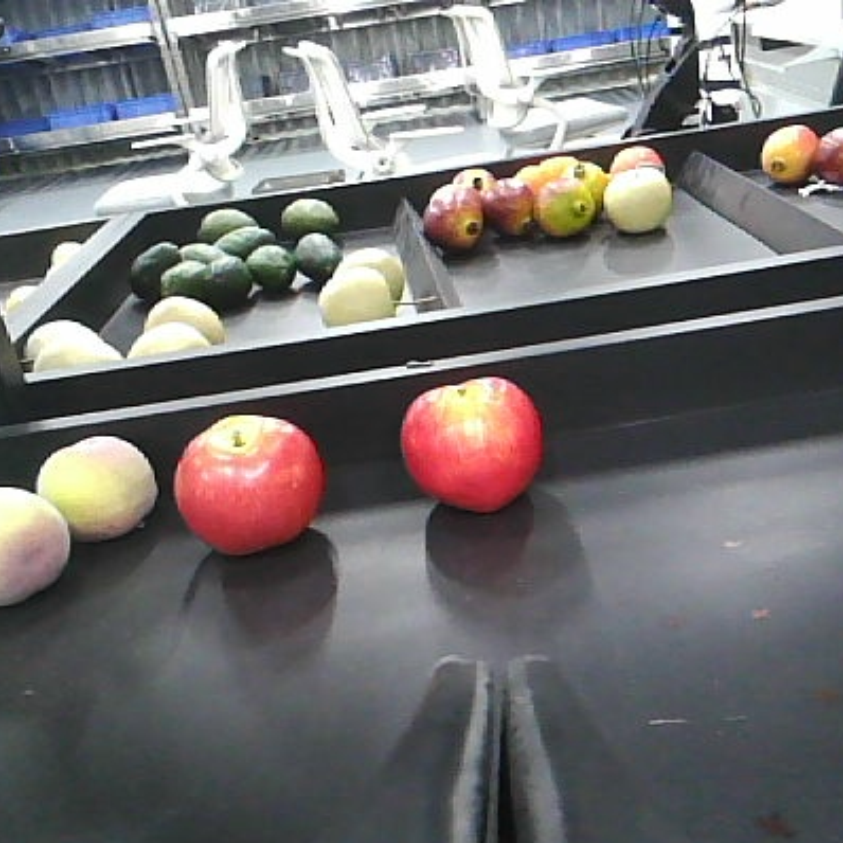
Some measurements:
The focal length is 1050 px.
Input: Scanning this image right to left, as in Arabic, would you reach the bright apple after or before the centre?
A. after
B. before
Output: A
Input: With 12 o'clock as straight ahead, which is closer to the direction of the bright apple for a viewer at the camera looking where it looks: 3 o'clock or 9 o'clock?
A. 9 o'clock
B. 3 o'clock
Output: A
